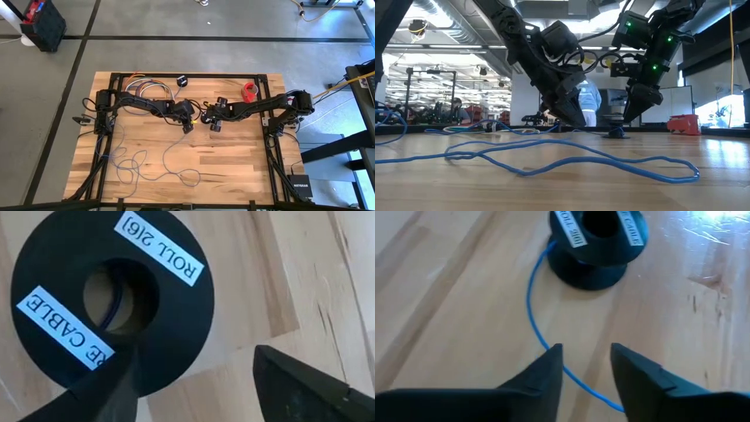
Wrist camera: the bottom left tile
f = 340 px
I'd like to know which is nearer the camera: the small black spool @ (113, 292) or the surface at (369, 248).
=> The small black spool @ (113, 292).
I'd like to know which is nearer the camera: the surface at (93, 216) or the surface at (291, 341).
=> The surface at (93, 216).
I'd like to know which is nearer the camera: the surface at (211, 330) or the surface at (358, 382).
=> The surface at (211, 330).
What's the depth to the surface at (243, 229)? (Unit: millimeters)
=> 153 millimetres.
